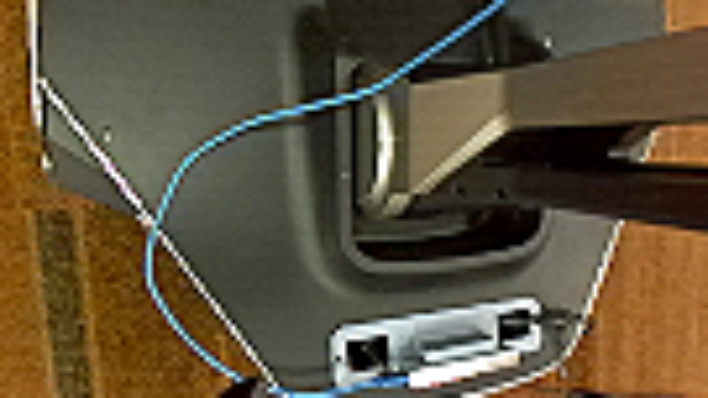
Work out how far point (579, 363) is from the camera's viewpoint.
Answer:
96.4 centimetres from the camera.
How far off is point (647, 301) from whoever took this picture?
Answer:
I'd say 100.8 centimetres.
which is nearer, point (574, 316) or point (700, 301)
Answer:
I'd say point (574, 316).
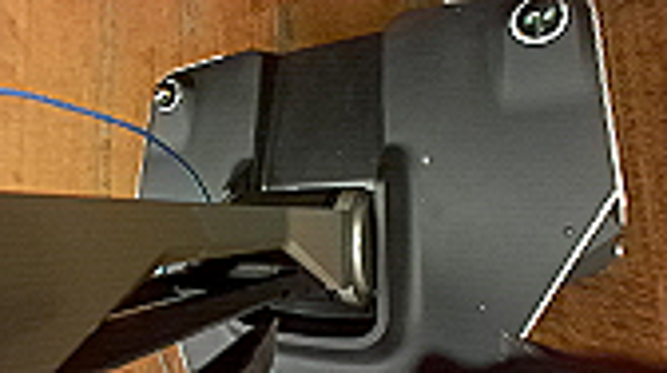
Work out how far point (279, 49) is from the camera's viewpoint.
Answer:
83.9 centimetres from the camera.
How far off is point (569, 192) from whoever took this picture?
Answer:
I'd say 34.9 centimetres.
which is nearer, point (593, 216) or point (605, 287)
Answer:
I'd say point (593, 216).
